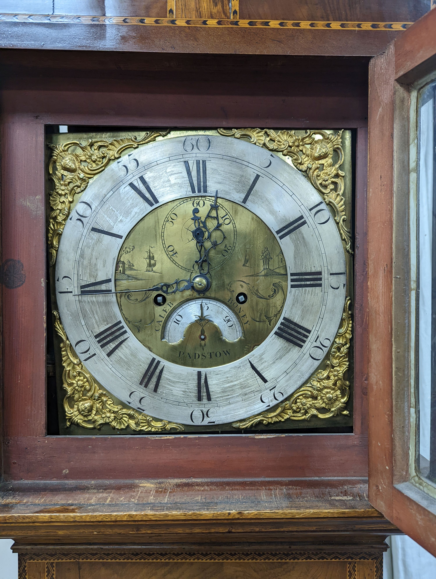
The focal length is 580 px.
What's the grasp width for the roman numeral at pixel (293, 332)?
Roughly 0.8 inches
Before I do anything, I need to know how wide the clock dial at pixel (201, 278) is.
Roughly 11.4 inches
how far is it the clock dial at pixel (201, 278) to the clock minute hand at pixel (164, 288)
Roughly 1.5 inches
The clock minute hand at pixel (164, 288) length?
Roughly 5.4 inches
